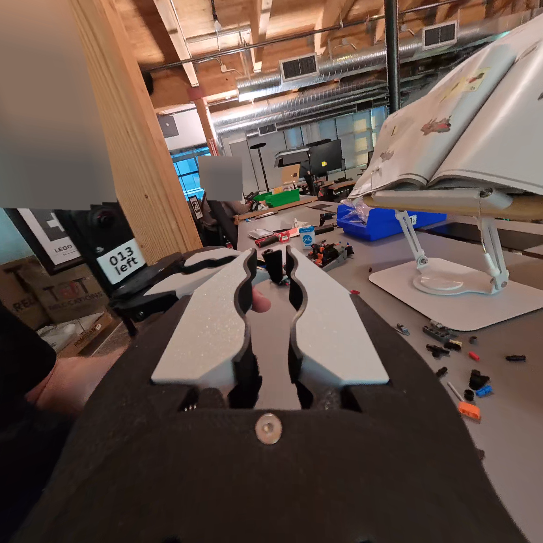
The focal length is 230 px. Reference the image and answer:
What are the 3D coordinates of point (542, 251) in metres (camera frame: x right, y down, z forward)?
(0.521, -0.038, 0.438)

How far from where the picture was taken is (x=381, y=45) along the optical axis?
421.0cm

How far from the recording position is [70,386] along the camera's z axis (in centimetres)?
29.1

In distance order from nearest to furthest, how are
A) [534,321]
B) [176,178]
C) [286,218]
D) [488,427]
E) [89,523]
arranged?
[89,523], [488,427], [534,321], [176,178], [286,218]

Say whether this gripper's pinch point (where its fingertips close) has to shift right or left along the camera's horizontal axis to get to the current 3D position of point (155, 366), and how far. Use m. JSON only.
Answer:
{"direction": "left", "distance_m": 0.034}

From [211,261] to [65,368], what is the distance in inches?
11.92

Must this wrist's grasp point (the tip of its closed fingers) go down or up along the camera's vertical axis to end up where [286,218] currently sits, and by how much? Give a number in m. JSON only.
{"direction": "up", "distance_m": 0.349}

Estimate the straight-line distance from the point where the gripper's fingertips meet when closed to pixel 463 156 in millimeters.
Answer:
286

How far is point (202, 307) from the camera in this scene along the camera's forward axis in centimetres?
8.6

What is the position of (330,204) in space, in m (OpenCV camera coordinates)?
(0.440, -0.504, 1.709)

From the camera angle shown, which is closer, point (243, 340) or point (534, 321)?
point (243, 340)

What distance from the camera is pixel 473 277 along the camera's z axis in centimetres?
40.7

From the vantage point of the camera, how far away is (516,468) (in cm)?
17.6

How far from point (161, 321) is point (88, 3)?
0.931 m

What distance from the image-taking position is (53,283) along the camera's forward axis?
244.8 cm

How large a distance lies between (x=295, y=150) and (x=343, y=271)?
172.2 cm

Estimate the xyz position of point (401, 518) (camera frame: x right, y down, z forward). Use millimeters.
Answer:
(22, 42, 38)

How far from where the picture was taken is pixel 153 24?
10.662ft

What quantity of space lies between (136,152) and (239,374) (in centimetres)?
82.3

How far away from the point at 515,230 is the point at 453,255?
19.9 cm

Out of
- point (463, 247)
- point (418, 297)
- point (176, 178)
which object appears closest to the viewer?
point (418, 297)

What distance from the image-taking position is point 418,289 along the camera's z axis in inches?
16.17

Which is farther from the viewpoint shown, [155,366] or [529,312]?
[529,312]

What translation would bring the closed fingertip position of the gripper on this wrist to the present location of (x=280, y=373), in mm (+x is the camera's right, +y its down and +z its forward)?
(12, 157, 164)

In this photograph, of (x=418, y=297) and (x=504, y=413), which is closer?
(x=504, y=413)

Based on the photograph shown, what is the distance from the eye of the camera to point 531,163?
22.1 cm

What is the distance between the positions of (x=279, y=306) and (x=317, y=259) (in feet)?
0.682
